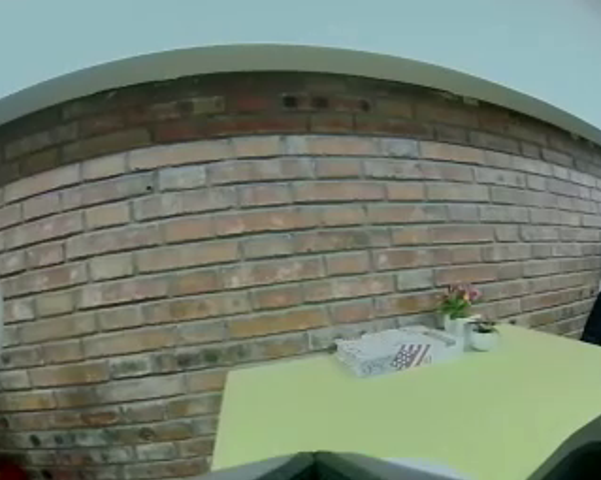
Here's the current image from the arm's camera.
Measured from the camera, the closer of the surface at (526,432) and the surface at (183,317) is the surface at (526,432).
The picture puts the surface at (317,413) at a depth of 37.0 centimetres.
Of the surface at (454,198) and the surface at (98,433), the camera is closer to the surface at (98,433).
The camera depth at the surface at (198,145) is 64.6 centimetres.
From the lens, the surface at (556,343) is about 49.1 centimetres away.
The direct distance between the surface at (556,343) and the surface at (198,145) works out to 94.0 centimetres.
